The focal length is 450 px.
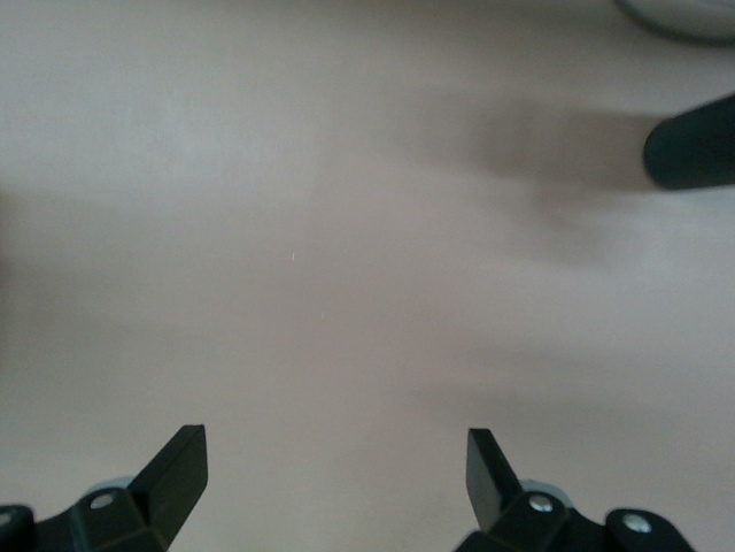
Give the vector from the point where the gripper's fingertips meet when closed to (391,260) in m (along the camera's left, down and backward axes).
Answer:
(-0.038, -0.082, -0.414)

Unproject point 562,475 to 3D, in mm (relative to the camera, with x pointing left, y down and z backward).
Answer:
(-266, 274, -611)

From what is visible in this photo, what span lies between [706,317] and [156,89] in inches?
30.38

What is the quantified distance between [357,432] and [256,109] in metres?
0.443

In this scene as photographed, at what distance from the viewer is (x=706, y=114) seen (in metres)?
0.448

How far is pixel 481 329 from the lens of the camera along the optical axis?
0.587 metres

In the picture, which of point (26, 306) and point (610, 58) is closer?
point (610, 58)

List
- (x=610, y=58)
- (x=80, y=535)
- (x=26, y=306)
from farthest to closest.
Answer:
(x=26, y=306) > (x=610, y=58) > (x=80, y=535)

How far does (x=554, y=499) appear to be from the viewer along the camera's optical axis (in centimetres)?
10.9

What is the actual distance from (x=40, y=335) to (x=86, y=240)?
0.146m

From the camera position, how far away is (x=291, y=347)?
0.592m

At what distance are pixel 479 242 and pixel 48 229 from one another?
0.561 m

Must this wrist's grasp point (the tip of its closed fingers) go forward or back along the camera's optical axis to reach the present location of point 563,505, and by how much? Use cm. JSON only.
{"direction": "back", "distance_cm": 6.1}

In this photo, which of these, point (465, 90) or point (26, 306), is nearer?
point (465, 90)

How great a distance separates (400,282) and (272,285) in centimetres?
16.7

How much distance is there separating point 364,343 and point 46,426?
456 mm

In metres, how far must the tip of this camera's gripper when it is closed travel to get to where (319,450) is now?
0.483

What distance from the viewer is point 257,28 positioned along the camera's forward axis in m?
0.543

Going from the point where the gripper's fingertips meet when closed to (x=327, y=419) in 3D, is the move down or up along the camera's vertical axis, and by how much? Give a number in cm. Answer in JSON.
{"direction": "down", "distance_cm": 13.2}

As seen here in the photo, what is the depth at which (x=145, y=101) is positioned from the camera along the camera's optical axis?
55.5 cm

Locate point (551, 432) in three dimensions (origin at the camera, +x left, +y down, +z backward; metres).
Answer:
(-0.248, 0.212, -0.604)

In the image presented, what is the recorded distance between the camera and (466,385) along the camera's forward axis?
59.7 centimetres

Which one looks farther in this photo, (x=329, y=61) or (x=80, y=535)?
(x=329, y=61)

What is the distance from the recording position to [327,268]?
57.9 cm

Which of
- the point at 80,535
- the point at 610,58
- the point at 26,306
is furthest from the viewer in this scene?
the point at 26,306

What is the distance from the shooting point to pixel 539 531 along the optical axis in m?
0.096

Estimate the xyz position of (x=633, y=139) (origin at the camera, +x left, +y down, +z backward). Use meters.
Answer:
(-0.332, -0.174, -0.557)
